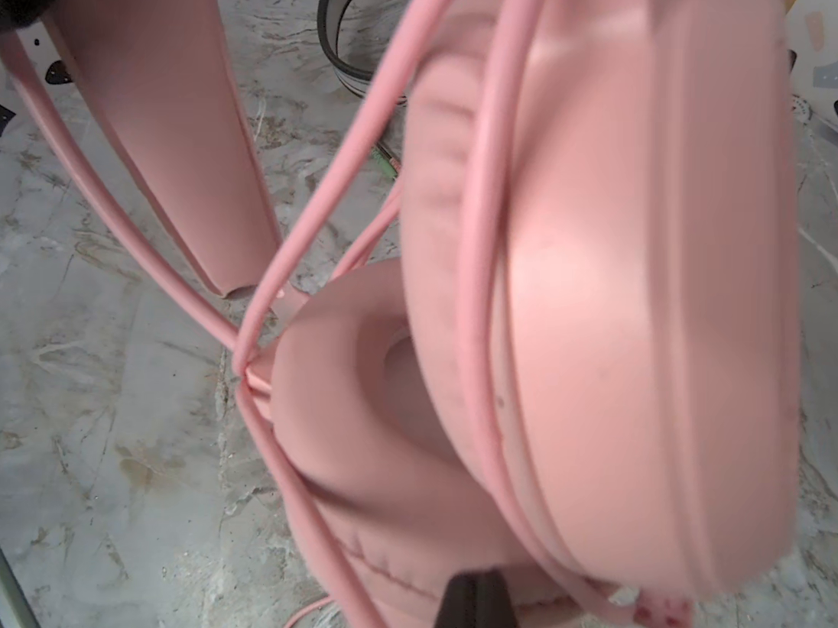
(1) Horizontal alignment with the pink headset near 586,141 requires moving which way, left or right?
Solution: Right.
